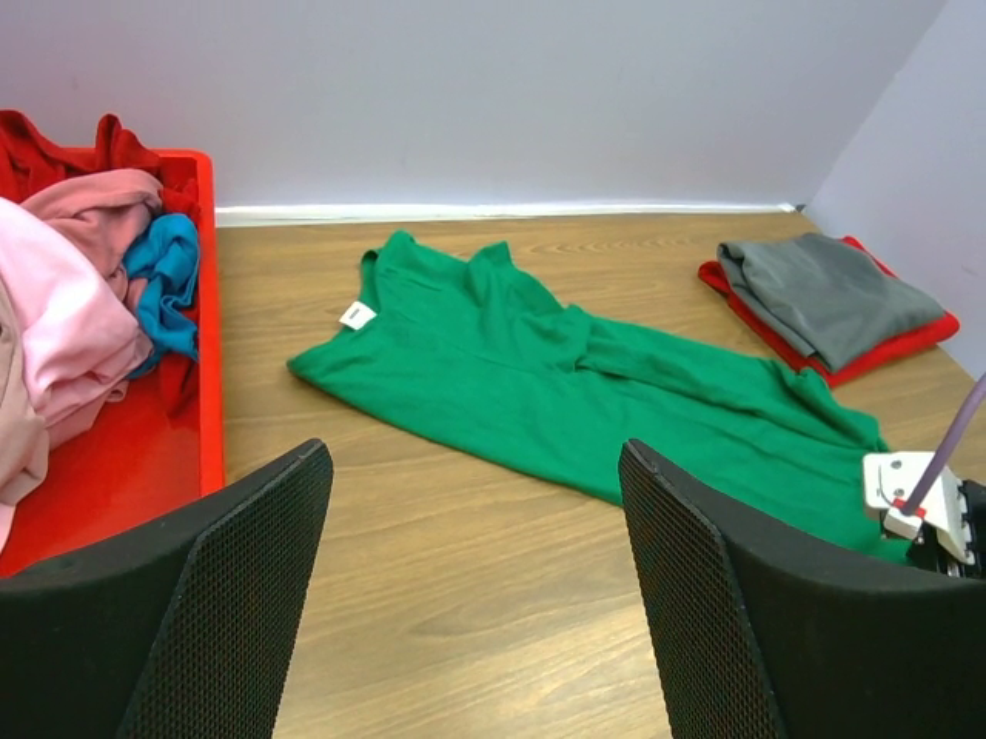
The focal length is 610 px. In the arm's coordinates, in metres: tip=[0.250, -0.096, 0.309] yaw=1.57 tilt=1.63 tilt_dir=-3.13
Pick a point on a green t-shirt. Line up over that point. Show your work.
Green t-shirt: at (470, 361)
Spot straight below the gripper: (386, 736)
Gap right in the image ≈ 0.038 m
Gap up in the image ≈ 0.311 m
Image right, in the arm's axes = (cos(yaw), sin(yaw)) = (cos(1.57), sin(1.57)) = (0.001, 1.000)
Image up, in the arm's axes = (-sin(yaw), cos(yaw)) = (-1.000, 0.001)
Move = gap right × image right + gap up × image up = 0.038 × (0.001, 1.000) + 0.311 × (-1.000, 0.001) = (-0.311, 0.038) m
Target = tip + move = (0.250, -0.096) + (-0.311, 0.038) = (-0.061, -0.058) m
Distance to move = √((-0.311)² + 0.038²) = 0.313 m
Lined up to begin with (within 0.02 m)? 0.313 ≥ 0.02, so no
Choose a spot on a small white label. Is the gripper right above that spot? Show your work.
Small white label: at (358, 314)
Spot straight below the gripper: (386, 736)
Gap right in the image ≈ -0.072 m
Gap up in the image ≈ 0.345 m
Image right, in the arm's axes = (cos(yaw), sin(yaw)) = (cos(1.57), sin(1.57)) = (0.001, 1.000)
Image up, in the arm's axes = (-sin(yaw), cos(yaw)) = (-1.000, 0.001)
Move = gap right × image right + gap up × image up = -0.072 × (0.001, 1.000) + 0.345 × (-1.000, 0.001) = (-0.345, -0.072) m
Target = tip + move = (0.250, -0.096) + (-0.345, -0.072) = (-0.095, -0.168) m
Distance to move = √((-0.345)² + (-0.072)²) = 0.352 m
Lined up (within 0.02 m)? 0.352 ≥ 0.02, so no
